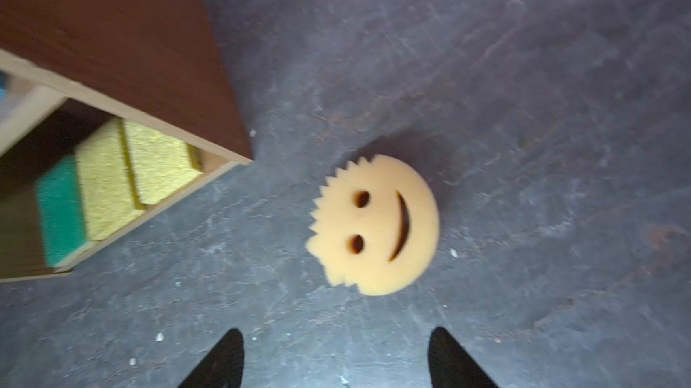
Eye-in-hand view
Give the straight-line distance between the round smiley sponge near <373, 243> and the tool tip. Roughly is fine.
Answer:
5in
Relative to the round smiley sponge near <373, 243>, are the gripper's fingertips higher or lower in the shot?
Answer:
lower
